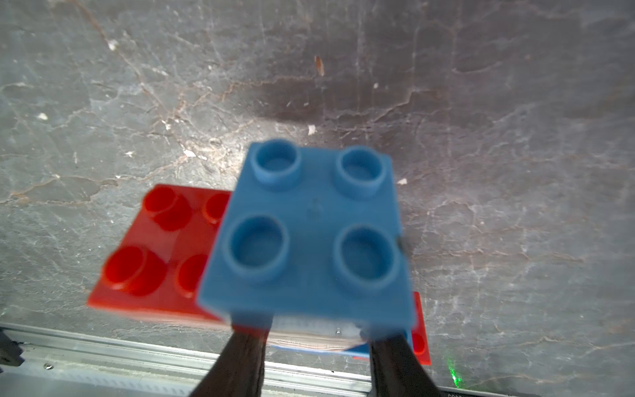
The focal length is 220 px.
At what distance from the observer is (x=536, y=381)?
0.718 ft

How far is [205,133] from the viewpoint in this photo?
0.355 ft

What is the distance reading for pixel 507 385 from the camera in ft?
0.748

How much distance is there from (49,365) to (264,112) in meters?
0.414

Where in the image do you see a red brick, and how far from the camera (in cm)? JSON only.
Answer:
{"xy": [154, 254], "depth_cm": 6.0}

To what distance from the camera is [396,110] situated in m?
0.097

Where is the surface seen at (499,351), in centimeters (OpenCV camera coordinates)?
(16.4, 13.1, 19.5)

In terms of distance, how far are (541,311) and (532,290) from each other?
2.8cm

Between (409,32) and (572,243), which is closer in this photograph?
(409,32)

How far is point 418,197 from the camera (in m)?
0.119

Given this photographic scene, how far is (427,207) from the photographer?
0.402 ft

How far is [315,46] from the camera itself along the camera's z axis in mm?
87

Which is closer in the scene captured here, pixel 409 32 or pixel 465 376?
pixel 409 32

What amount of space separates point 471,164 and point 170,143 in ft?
0.492

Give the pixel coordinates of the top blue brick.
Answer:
[309, 233]

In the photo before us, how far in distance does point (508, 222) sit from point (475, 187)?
33mm

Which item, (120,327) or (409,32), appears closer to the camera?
(409,32)

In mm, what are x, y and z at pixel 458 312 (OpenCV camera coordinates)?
(112, 85, 169)

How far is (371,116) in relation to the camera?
9.9 centimetres
